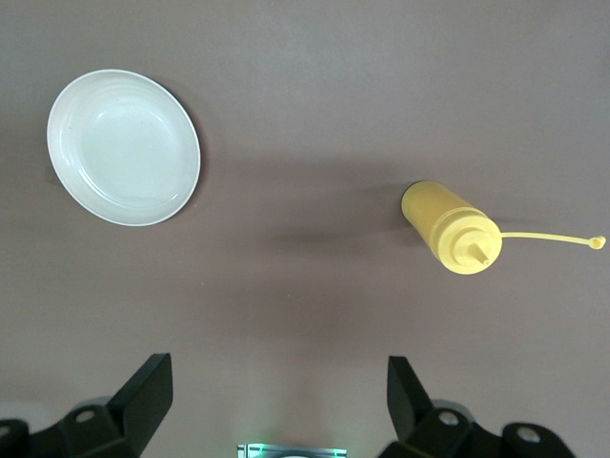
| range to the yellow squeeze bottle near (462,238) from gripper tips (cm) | 24.3 |
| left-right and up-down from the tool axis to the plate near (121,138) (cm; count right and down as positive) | [-23.2, -14.3] |
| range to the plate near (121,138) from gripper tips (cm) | 43.8 |
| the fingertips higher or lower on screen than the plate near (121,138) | lower |
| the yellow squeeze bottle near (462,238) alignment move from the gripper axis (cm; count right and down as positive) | [15.7, -3.2] |
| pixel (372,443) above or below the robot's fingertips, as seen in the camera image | below |
